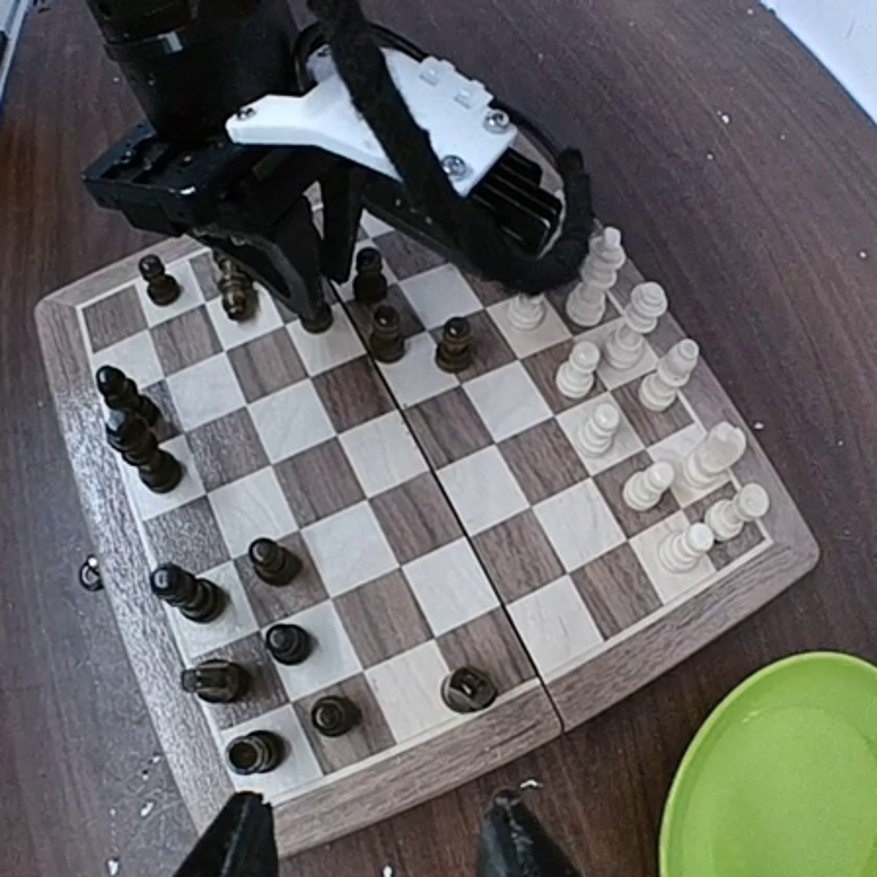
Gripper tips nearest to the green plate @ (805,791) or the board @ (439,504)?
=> The board.
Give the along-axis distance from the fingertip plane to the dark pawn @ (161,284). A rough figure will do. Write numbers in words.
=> Two hundred forty-five millimetres.
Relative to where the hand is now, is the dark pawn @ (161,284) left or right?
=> Left.
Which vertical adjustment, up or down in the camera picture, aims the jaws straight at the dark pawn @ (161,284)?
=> Up.
